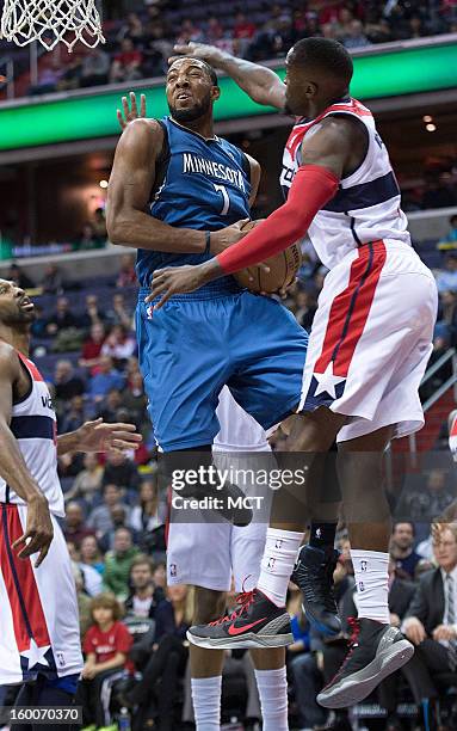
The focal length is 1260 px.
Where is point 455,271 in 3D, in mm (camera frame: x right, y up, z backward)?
(2905, 1200, -16156)

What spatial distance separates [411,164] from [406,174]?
221 millimetres

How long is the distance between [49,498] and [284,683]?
5.15 feet

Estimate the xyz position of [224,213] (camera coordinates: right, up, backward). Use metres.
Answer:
(-0.02, 0.68, -5.64)

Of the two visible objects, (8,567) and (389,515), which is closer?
(389,515)

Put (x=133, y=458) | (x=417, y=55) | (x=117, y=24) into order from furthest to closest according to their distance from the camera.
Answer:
(x=117, y=24), (x=417, y=55), (x=133, y=458)

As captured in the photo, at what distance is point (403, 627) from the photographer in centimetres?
892

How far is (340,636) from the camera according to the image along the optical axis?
16.5 ft

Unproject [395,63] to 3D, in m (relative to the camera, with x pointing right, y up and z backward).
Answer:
(2.68, 4.84, -20.23)

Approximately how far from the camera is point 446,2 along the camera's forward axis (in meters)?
20.2

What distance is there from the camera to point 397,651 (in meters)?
4.58

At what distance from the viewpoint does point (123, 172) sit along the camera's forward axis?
17.7 ft

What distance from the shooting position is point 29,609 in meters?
6.04

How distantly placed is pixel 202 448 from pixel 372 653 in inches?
45.5

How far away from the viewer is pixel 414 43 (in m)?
20.0

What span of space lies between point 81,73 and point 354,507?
1894cm

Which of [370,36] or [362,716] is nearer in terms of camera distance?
[362,716]

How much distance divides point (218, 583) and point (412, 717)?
4009 mm

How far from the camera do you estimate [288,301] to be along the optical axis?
641 inches

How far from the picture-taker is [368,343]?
15.7ft

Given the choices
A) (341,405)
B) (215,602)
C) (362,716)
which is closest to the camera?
(341,405)

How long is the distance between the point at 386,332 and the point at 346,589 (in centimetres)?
501

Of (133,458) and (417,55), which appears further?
(417,55)
